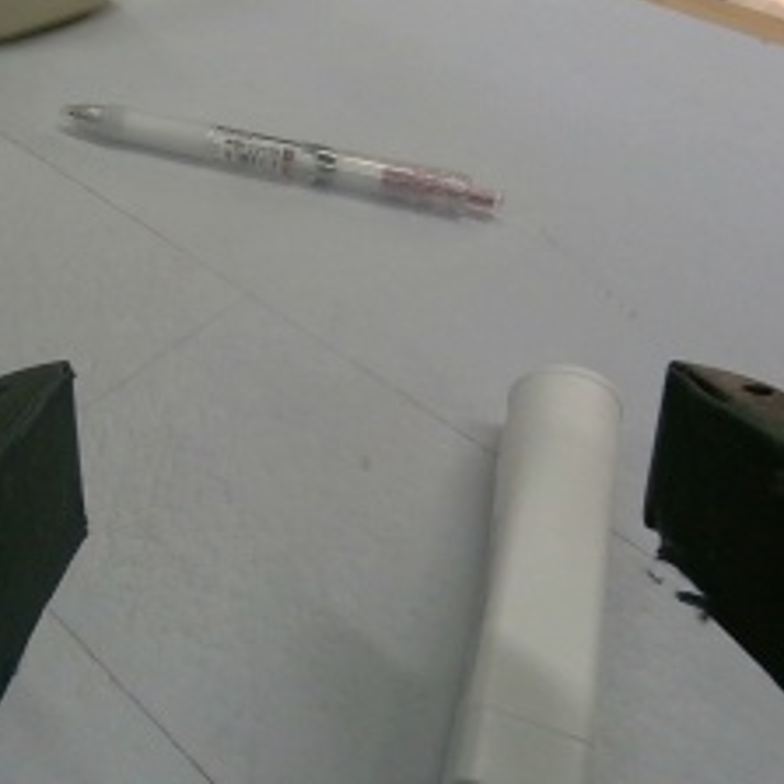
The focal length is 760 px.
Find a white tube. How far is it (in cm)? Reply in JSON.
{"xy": [523, 726], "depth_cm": 11.7}
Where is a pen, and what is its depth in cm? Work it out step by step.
Position in the image: (253, 152)
Edges: (63, 115), (499, 200)
Size in the image = √((499 − 63)² + (200 − 115)²) = 444 px
Real size ≈ 14.8 cm
Depth = focal length × real size / size in the image = 760 × 14.8 / 444 = 25.3 cm
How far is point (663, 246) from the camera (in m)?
0.237
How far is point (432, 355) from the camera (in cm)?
19.8
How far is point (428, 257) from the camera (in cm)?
22.6
